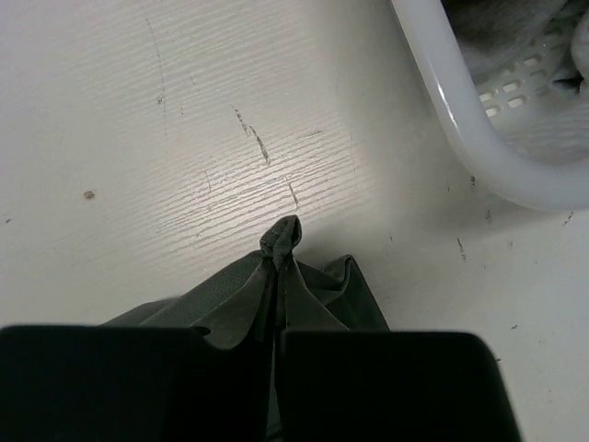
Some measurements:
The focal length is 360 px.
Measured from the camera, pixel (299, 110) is 9 inches away.
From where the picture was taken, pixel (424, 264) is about 8 inches away.
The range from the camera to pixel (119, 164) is 9 inches.
